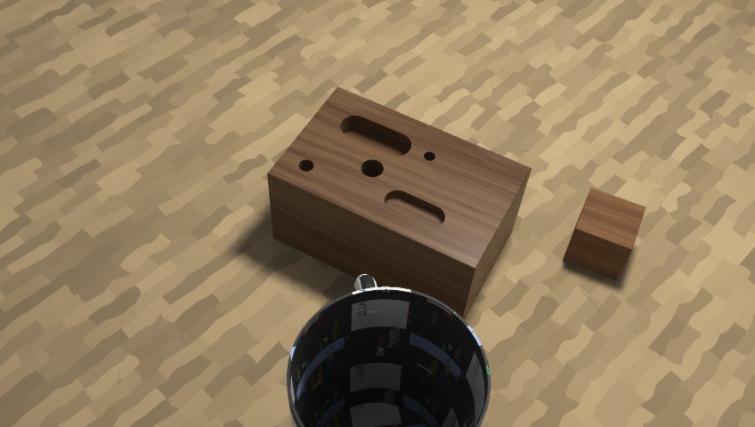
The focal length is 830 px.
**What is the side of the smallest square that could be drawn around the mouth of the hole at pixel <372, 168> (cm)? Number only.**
1.4

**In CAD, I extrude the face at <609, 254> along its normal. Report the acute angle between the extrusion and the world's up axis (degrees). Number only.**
90

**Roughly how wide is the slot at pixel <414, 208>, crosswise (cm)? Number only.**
1.7

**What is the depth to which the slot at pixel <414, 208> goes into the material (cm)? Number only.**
0.7

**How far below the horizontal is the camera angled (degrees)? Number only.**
53

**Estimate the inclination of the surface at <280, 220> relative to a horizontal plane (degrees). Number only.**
90

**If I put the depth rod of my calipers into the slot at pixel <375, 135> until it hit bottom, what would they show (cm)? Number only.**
1.5

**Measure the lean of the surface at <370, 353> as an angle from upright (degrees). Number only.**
4

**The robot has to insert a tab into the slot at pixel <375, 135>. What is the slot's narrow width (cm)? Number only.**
1.9

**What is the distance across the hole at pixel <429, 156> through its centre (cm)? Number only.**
0.7

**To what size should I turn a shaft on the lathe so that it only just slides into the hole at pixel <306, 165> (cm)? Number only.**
1.0

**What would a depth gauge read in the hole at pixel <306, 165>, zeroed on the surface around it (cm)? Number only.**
1.0

